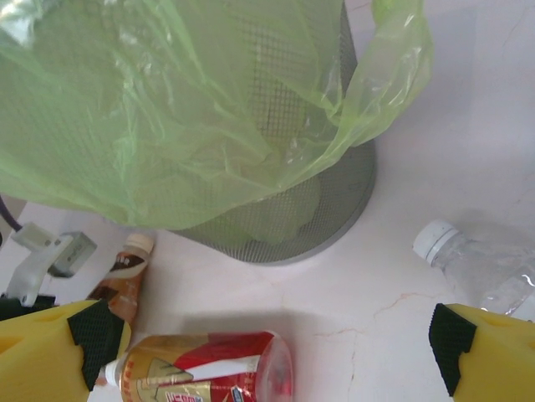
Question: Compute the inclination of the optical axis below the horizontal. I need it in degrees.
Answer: 52

